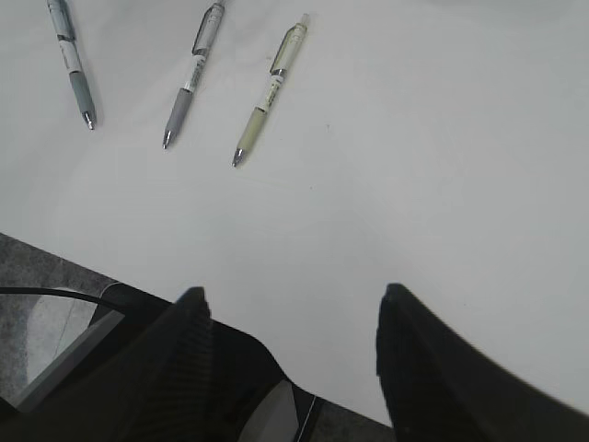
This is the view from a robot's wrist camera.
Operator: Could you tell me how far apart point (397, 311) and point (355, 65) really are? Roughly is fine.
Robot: Approx. 33 cm.
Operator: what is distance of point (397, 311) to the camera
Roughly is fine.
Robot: Approx. 10 cm.
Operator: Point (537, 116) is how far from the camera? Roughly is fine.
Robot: Approx. 37 cm.
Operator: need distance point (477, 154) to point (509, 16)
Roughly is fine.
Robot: Approx. 12 cm.
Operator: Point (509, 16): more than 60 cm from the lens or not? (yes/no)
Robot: No.
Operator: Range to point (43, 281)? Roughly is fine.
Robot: Approx. 125 cm.
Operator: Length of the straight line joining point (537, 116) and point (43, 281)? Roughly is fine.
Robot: Approx. 128 cm.
